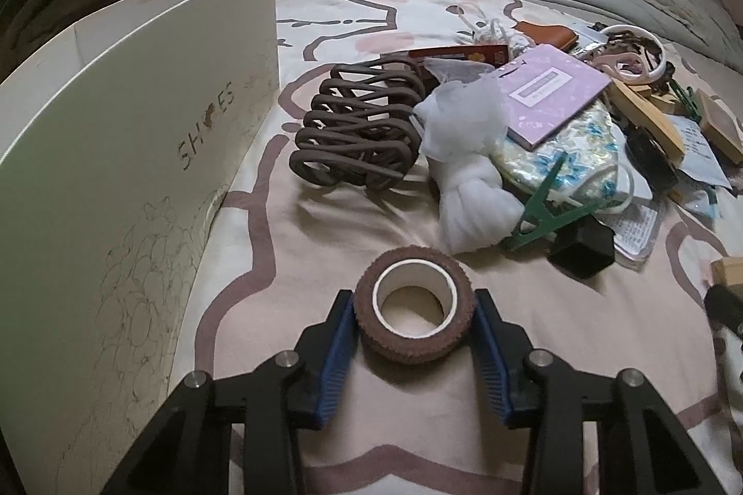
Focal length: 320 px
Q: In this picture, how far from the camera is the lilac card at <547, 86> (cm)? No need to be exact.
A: 18 cm
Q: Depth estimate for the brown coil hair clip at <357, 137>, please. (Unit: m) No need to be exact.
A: 0.14 m
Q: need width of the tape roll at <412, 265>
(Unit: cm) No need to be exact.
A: 4 cm
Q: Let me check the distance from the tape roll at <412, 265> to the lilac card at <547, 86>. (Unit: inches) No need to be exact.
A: 6 in
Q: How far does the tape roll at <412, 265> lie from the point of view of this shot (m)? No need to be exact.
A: 0.12 m
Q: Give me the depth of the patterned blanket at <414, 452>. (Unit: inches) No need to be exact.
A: 4 in
